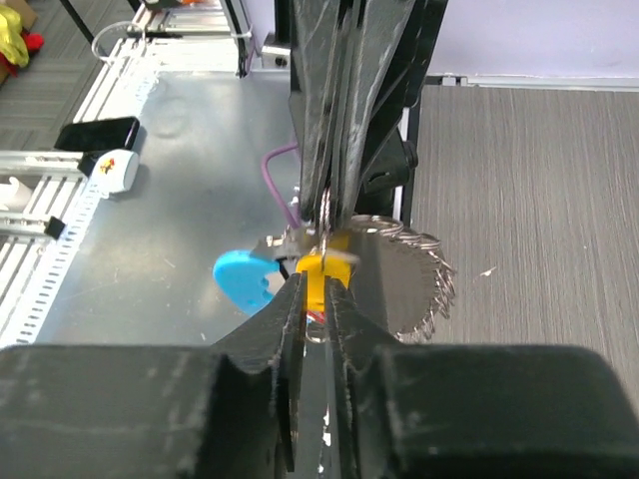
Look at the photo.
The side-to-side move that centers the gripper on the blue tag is 0.036 m to the left.
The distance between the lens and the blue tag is 0.188 m.
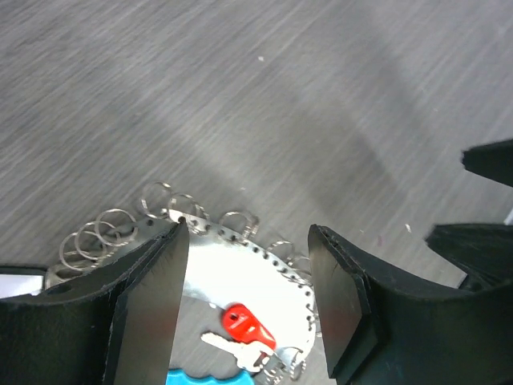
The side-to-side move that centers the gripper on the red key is 0.008 m to the left.
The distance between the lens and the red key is 0.217 m.
